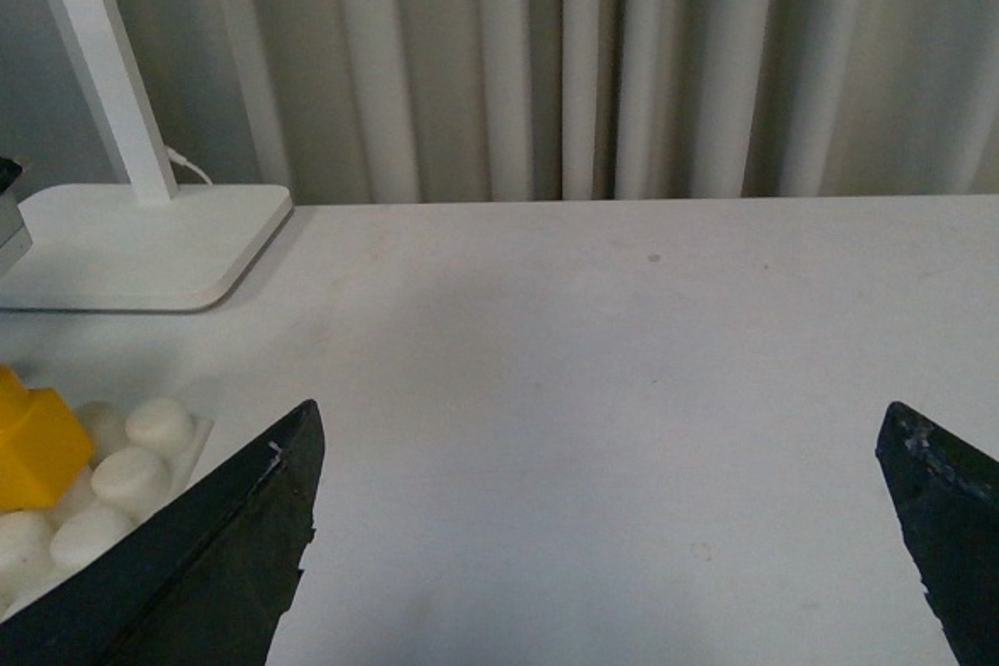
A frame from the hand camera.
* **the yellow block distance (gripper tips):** 0.249 m.
